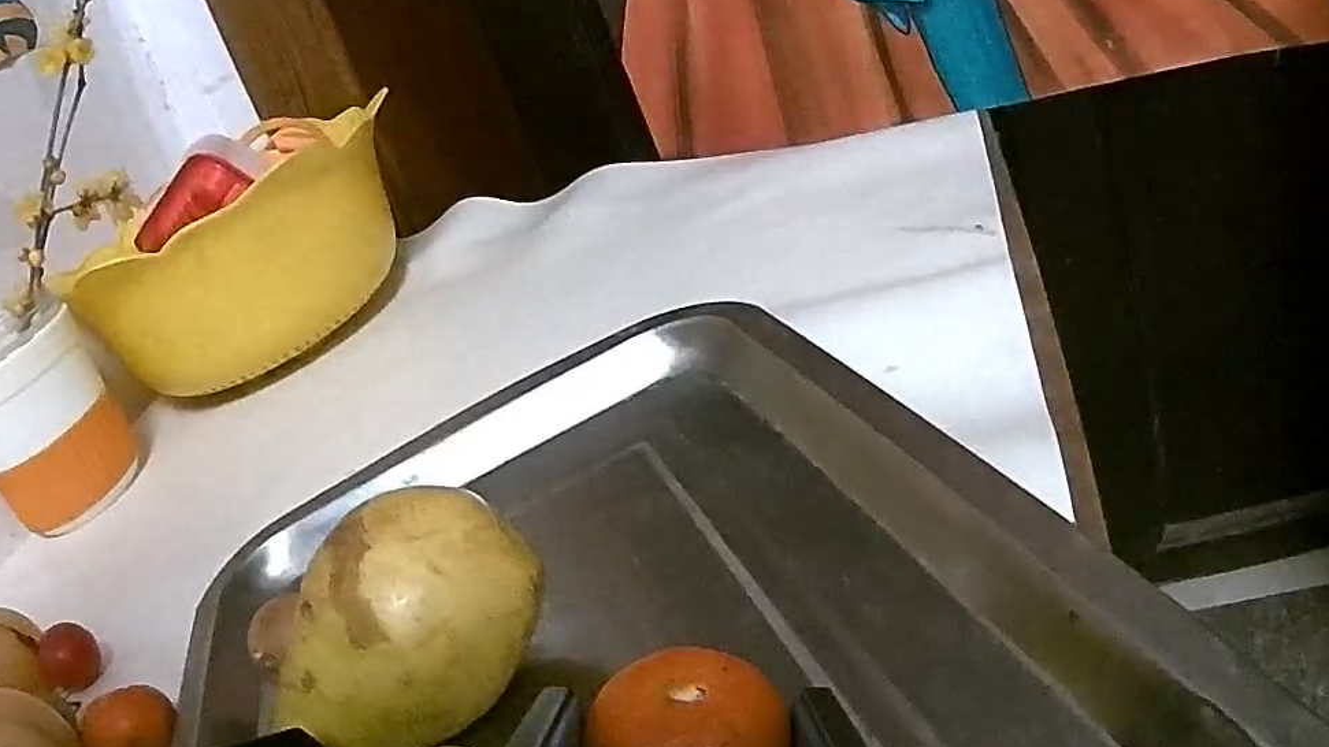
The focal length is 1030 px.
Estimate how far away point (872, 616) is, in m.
0.206
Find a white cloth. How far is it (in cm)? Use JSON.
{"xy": [813, 238], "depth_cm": 41.3}
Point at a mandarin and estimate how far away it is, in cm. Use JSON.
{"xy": [690, 744], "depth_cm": 12.5}
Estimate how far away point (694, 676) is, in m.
0.133
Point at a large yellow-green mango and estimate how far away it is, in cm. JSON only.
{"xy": [416, 621], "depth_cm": 20.0}
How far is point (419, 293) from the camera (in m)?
0.530
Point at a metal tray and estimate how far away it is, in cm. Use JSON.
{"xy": [950, 567], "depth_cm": 20.3}
